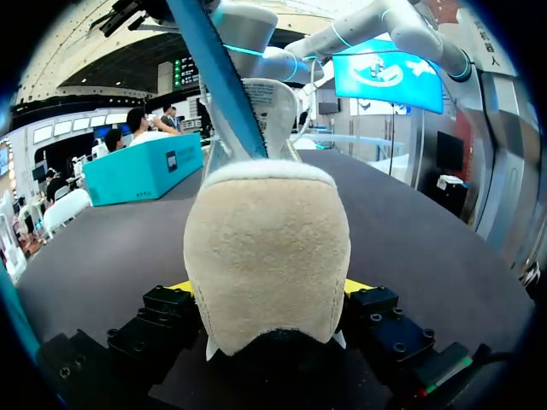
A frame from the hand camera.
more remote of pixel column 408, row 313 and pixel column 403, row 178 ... pixel column 403, row 178
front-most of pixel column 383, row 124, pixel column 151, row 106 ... pixel column 383, row 124
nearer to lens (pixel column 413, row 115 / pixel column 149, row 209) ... pixel column 149, row 209
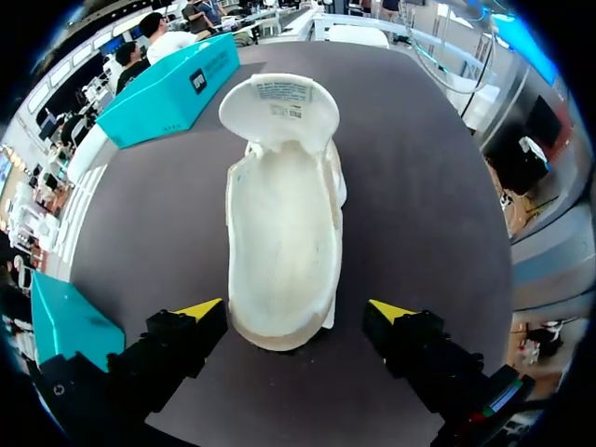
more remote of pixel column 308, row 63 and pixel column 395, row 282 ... pixel column 308, row 63
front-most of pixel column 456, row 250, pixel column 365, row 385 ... pixel column 365, row 385
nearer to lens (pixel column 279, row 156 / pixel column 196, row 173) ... pixel column 279, row 156
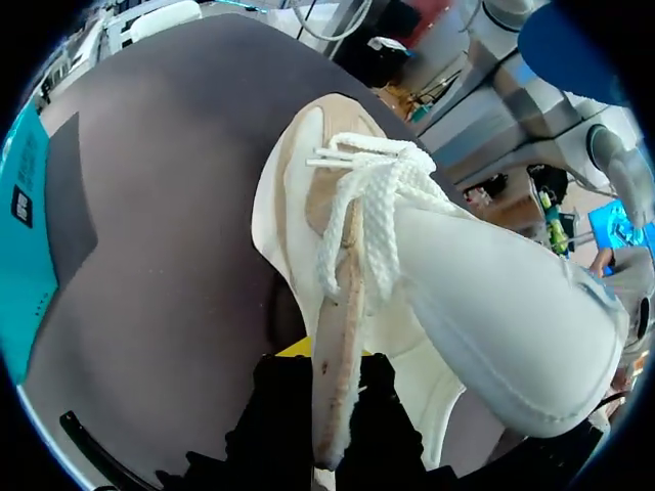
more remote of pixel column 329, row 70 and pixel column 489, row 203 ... pixel column 489, row 203
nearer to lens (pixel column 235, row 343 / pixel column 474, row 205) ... pixel column 235, row 343
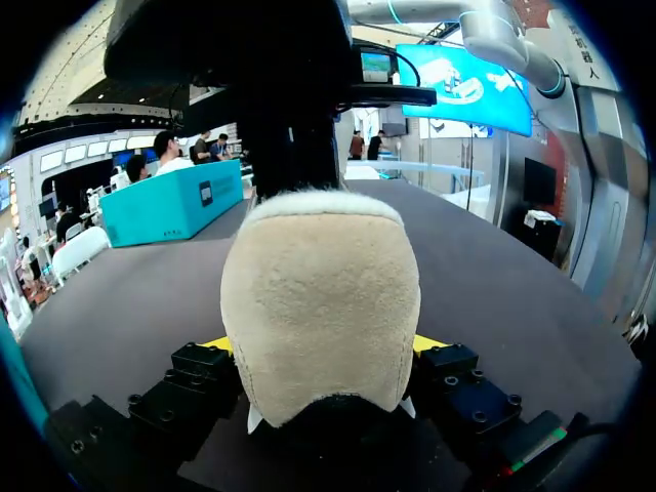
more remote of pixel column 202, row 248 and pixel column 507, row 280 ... pixel column 202, row 248
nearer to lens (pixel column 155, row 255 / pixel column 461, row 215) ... pixel column 155, row 255
